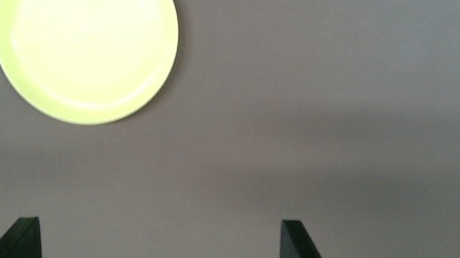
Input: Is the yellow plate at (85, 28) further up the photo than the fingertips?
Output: Yes.
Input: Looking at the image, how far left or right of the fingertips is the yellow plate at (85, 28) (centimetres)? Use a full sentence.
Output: The sideways correction needed to align the end effector with the yellow plate at (85, 28) is 9.4 centimetres to the left.
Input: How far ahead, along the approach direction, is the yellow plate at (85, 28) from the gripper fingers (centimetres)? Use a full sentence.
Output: The approach depth from the fingertips to the yellow plate at (85, 28) is about 26.0 centimetres.
